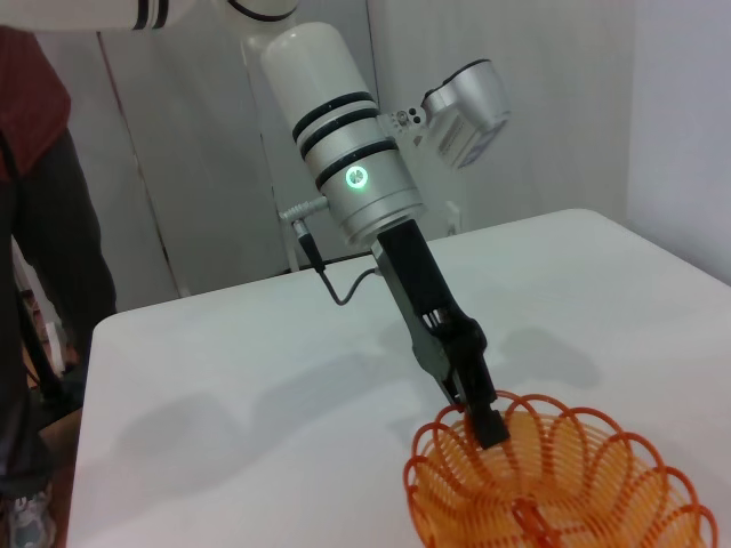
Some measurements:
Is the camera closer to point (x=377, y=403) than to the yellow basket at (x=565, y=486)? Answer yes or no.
no

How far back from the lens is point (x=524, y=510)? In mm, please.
402 mm

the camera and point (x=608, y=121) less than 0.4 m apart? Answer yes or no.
no

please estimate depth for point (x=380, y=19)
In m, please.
1.978 m

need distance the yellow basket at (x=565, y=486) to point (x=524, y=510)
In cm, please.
3.0 cm

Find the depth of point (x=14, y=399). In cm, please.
133.8 cm

